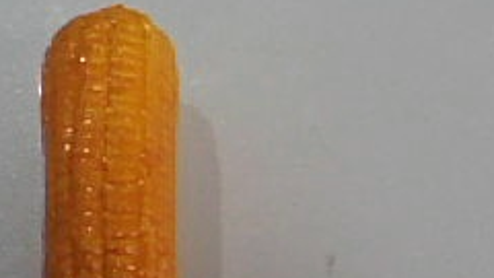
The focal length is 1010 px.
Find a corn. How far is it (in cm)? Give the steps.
Position in the image: (108, 66)
Edges: (46, 211), (173, 211)
Apparent span = 173 - 46 = 127 px
Actual span ~ 3.8 cm
Depth = focal length * actual span / apparent span = 1010 * 3.8 / 127 = 30.2 cm
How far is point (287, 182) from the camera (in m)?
0.35
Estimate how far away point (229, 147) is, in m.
0.35
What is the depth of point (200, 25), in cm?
37.9
